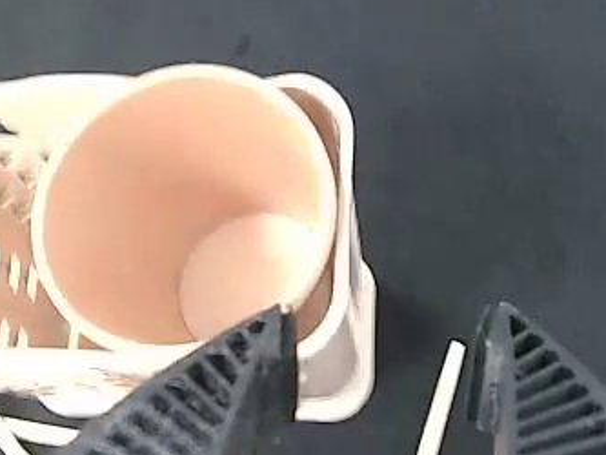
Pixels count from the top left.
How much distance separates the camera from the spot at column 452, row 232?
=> Close to 35.2 cm.
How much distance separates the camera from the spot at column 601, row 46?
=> Close to 36.6 cm.
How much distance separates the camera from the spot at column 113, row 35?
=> Close to 40.3 cm.
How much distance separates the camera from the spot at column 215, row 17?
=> Close to 39.8 cm.
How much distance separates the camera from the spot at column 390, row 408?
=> Close to 33.7 cm.
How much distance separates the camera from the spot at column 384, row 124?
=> Close to 37.0 cm.
